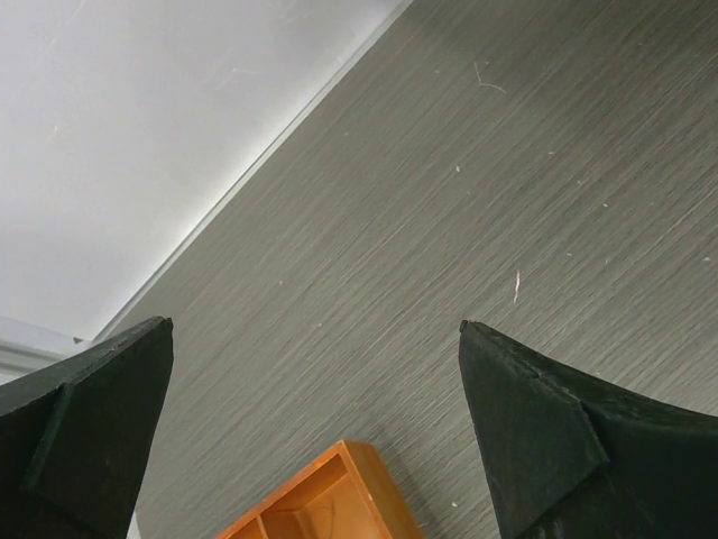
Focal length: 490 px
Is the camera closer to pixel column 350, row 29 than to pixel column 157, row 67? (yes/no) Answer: No.
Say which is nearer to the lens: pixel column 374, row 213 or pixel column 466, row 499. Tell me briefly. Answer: Going with pixel column 466, row 499.
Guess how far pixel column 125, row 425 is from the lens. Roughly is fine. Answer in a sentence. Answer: I'd estimate 11 centimeters.
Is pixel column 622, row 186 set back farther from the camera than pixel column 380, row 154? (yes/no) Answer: No.
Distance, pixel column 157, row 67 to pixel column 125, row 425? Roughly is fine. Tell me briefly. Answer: Around 47 centimeters, point to point.
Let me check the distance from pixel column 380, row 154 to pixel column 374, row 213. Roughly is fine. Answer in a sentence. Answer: I get 7 centimeters.
